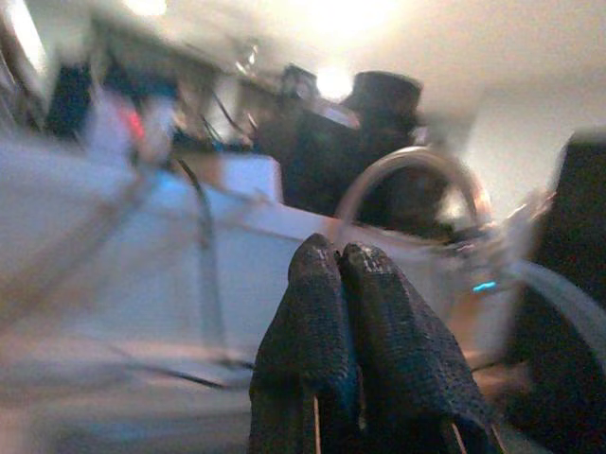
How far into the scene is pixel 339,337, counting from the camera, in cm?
6.3cm
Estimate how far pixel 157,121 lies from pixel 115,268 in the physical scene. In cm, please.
15.6cm
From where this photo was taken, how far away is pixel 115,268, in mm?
390mm
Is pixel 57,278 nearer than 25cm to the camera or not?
no
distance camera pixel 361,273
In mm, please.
77mm
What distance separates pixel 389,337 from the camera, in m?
0.063m
